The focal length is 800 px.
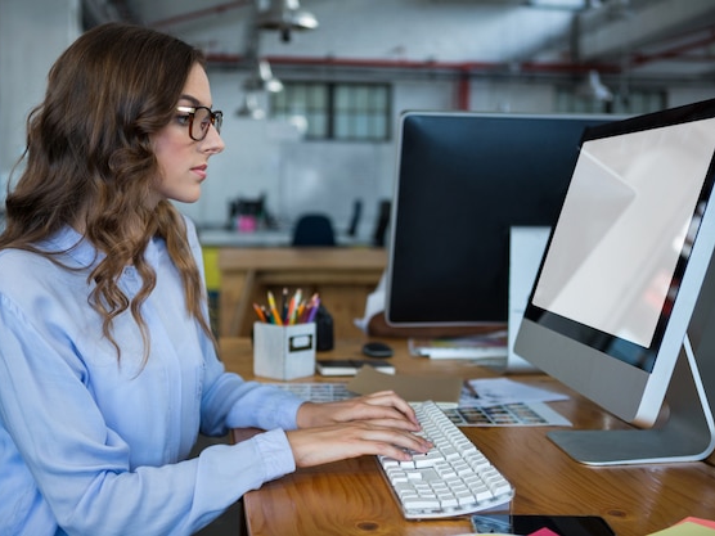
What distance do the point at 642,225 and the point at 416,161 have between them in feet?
1.99

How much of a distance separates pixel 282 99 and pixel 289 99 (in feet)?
0.36

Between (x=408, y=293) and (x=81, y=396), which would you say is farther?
(x=408, y=293)

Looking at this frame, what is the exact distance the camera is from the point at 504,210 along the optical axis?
1.59m

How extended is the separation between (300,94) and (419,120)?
10.3 metres

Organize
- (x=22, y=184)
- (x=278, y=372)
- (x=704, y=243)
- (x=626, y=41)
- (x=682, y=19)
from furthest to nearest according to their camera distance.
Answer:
1. (x=626, y=41)
2. (x=682, y=19)
3. (x=278, y=372)
4. (x=22, y=184)
5. (x=704, y=243)

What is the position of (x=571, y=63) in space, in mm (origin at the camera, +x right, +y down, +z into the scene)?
(2987, -2853, 11253)

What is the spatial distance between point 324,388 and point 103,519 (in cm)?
58

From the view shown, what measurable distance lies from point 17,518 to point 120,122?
0.51 metres

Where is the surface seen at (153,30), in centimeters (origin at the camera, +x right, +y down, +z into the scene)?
(-29, -34, 113)

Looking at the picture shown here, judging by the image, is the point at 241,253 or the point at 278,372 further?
the point at 241,253

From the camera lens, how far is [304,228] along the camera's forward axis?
5.48 meters

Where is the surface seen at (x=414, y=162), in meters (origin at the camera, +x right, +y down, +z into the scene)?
(0.11, -0.20, 1.55)

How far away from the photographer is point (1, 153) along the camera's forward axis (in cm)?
651

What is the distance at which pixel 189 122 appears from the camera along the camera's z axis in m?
1.11

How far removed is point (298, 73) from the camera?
1136cm

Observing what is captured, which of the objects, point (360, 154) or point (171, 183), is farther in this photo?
point (360, 154)

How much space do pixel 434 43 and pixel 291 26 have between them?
703cm

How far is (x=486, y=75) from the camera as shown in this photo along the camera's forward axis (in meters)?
11.5

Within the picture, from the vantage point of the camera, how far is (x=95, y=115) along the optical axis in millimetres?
1042

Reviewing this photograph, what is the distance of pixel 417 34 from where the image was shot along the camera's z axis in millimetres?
11124

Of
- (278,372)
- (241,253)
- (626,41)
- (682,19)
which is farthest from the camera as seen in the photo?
(626,41)

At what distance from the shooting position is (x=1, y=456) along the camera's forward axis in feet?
3.23
